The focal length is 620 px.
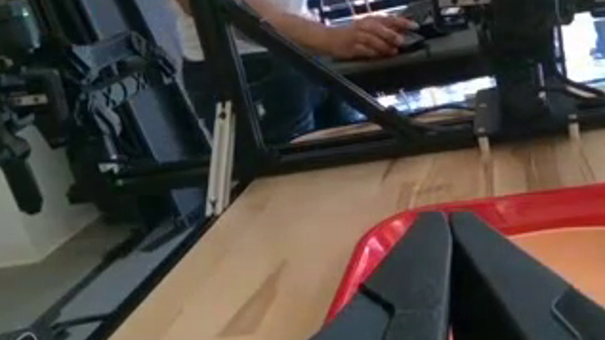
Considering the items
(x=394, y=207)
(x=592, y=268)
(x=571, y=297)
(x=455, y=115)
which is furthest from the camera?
(x=455, y=115)

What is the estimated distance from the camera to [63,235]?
130.98 inches

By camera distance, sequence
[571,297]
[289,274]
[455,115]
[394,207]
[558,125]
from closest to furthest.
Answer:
[571,297] < [289,274] < [394,207] < [558,125] < [455,115]

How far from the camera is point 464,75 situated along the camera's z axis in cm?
101.2

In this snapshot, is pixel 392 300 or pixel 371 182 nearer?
pixel 392 300

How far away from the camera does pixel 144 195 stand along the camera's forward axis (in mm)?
946

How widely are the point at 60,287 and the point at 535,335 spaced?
3034mm

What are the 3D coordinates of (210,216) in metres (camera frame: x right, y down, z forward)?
(-0.102, 0.052, 0.742)

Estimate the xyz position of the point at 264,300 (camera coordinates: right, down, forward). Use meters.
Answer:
(-0.029, 0.106, 0.526)

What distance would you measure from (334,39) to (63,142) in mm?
473

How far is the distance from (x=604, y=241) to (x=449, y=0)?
27.4 cm

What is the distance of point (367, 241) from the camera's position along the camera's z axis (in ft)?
1.698

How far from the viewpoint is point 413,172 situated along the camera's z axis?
0.715m

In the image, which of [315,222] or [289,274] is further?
[315,222]

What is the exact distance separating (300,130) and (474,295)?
0.836 m

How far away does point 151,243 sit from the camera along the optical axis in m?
3.027

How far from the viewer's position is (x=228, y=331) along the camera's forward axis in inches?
19.54

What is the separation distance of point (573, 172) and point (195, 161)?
0.527m

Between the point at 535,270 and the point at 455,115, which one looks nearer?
the point at 535,270

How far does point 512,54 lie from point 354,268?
362 mm

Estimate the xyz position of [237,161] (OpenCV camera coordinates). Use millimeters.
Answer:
(-81, -13, 832)

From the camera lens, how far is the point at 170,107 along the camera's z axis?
3.218m

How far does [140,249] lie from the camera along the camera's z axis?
3015mm
